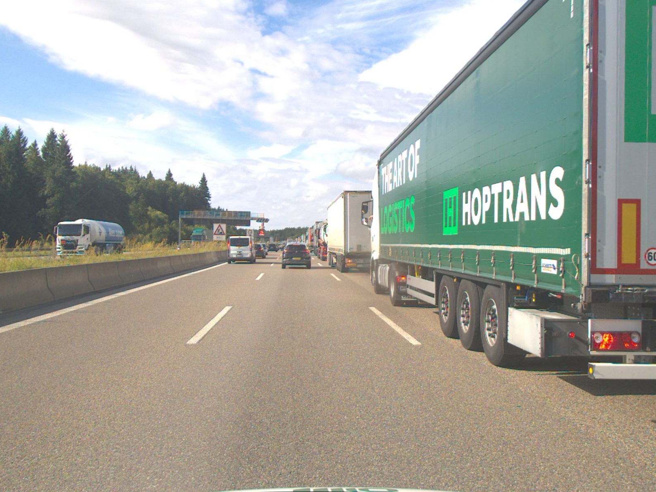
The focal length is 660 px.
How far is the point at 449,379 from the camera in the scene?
7616mm

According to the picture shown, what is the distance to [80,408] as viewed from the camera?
619 cm

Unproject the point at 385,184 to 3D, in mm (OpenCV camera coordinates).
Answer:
(1586, -1614, 18299)

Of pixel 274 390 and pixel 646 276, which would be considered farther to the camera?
pixel 274 390

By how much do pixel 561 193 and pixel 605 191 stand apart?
0.59 meters

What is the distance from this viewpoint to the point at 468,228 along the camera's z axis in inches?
375

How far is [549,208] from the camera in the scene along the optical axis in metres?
6.34

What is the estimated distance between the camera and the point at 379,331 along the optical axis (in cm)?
1176

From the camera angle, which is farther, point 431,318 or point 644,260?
point 431,318

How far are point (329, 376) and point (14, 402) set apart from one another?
336 centimetres

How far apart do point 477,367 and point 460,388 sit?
1.44 metres

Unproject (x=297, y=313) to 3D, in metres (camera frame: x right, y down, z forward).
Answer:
(-0.68, 1.44, 14.75)

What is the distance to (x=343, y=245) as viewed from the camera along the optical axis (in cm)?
3307

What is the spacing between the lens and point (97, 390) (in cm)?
692

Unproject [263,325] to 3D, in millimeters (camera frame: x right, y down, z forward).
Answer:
(-1219, 1428, 12459)

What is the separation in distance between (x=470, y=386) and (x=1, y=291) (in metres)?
11.5

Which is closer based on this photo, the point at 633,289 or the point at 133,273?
the point at 633,289

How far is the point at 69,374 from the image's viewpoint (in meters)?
7.87

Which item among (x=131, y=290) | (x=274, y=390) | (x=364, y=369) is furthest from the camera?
(x=131, y=290)

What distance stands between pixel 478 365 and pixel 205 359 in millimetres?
3585

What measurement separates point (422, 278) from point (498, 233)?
23.5 feet

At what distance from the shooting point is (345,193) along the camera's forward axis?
3245 centimetres

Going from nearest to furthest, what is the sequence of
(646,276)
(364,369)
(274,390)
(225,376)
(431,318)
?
(646,276) → (274,390) → (225,376) → (364,369) → (431,318)
